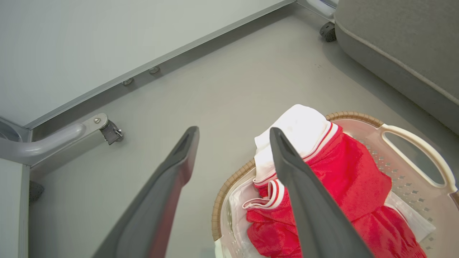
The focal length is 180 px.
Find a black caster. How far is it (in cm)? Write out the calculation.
Pixel: (111, 131)
Edge pixels: (104, 126), (118, 141)
Apparent size = sqrt((118 - 104)^2 + (141 - 126)^2) = 21 px
Actual size: about 5.9 cm
Depth = focal length * actual size / apparent size = 180 * 5.9 / 21 = 50.6 cm
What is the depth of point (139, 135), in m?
0.514
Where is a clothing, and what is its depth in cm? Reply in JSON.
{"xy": [351, 179], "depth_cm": 25.4}
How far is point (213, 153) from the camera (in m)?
0.454
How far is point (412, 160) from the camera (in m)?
0.372
